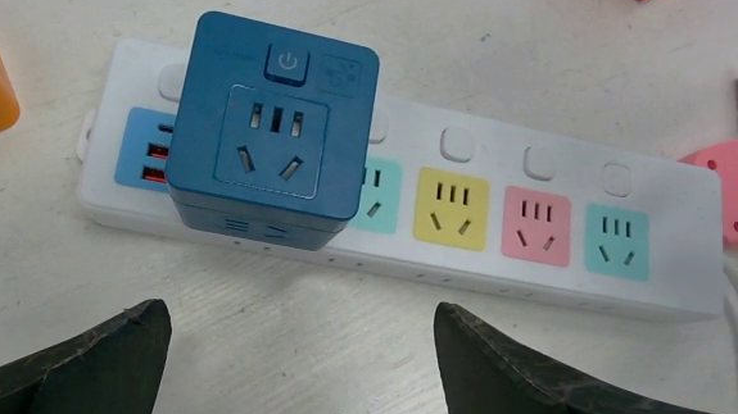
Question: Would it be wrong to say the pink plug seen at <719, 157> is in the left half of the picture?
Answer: Yes

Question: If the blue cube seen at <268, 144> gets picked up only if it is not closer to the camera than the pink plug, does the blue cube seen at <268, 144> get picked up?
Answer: No

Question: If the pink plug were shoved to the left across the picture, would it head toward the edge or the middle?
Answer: The middle

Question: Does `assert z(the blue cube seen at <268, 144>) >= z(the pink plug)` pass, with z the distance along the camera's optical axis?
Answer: No

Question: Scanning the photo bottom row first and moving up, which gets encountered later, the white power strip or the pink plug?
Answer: The pink plug

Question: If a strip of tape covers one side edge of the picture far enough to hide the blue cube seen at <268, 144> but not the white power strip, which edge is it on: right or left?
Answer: Left

